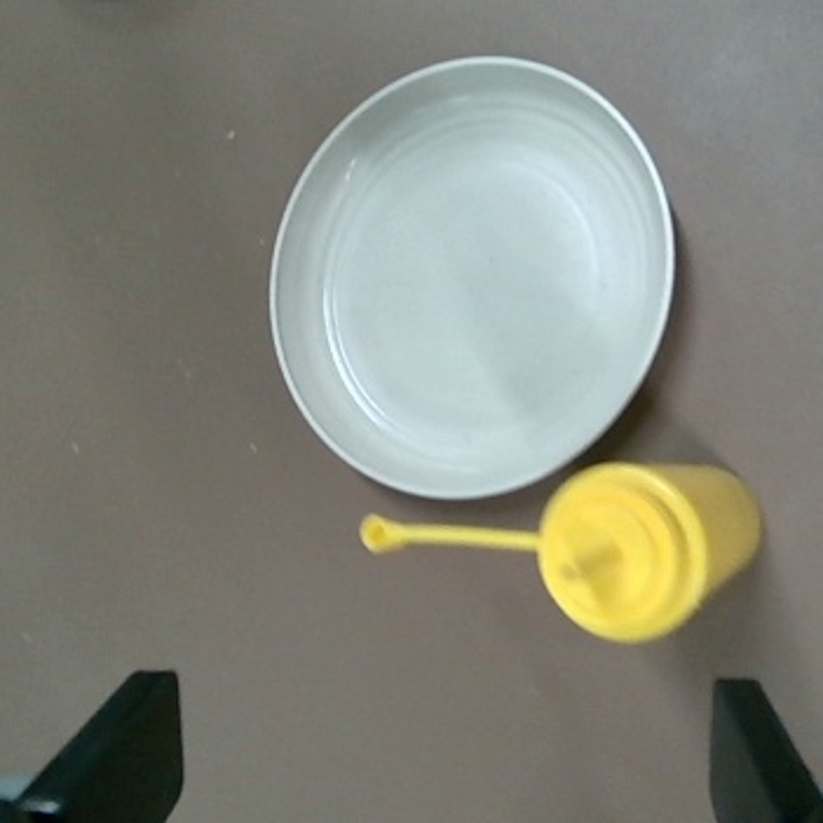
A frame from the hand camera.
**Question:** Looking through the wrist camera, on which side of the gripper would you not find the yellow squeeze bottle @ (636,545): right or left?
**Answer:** Left

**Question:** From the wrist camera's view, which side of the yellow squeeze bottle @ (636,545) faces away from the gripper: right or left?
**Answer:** Right

